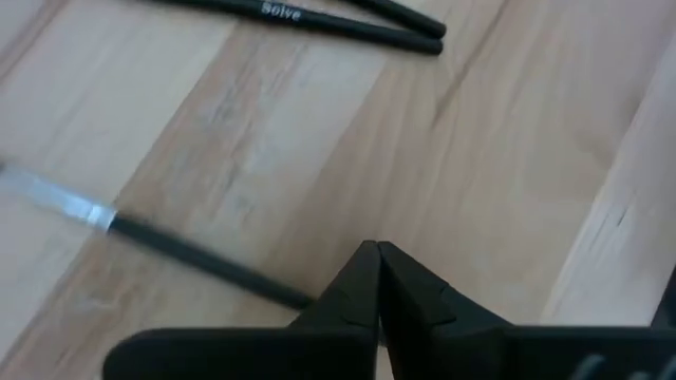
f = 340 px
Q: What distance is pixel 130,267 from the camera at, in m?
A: 0.101 meters.
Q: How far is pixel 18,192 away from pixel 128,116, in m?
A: 0.037 meters.
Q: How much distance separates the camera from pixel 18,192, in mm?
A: 97 millimeters.
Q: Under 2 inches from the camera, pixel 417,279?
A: No.
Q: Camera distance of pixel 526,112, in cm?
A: 12.3 centimeters.
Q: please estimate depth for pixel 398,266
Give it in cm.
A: 8.5 centimeters.
